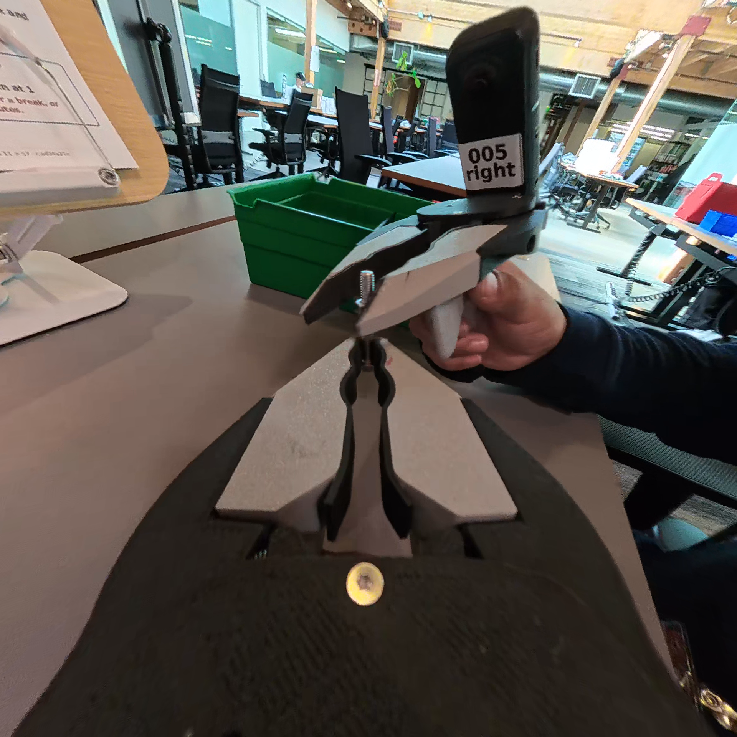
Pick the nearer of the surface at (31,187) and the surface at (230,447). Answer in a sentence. The surface at (230,447) is in front.
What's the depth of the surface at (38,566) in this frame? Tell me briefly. Roughly 14.6 centimetres.
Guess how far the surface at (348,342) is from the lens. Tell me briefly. Close to 12.4 centimetres.
